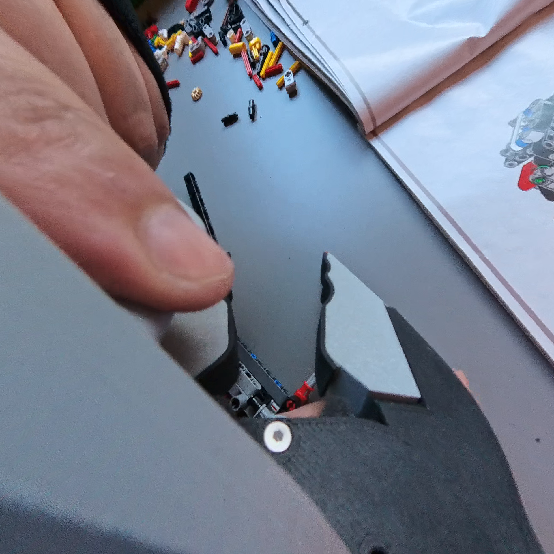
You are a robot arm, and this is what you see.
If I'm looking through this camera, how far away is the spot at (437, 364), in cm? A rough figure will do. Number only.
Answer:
7
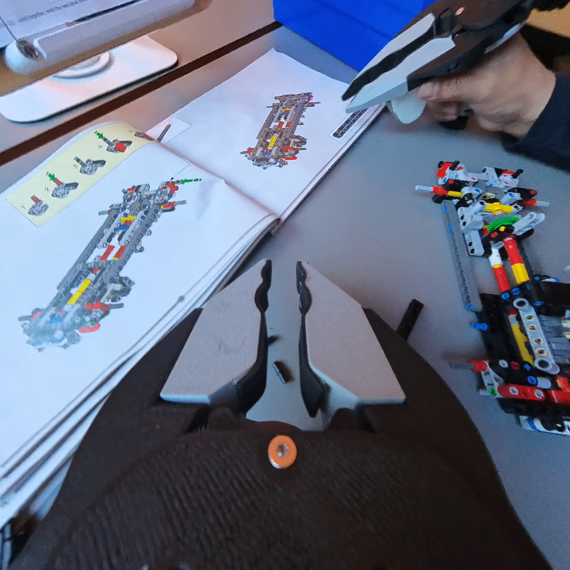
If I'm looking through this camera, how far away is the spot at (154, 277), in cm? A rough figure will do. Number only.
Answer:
19
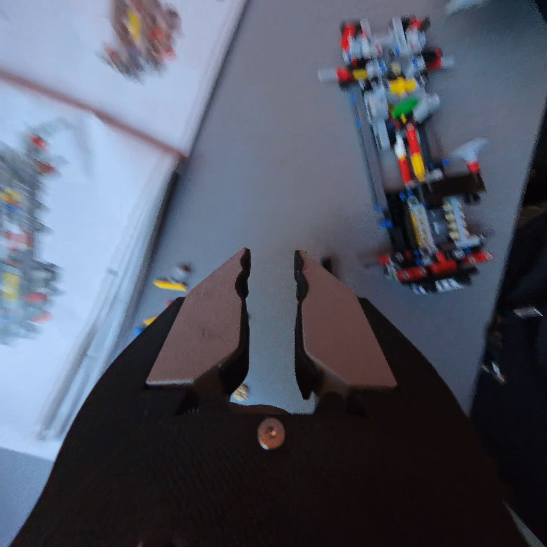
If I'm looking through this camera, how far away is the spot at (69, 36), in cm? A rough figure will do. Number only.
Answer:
19
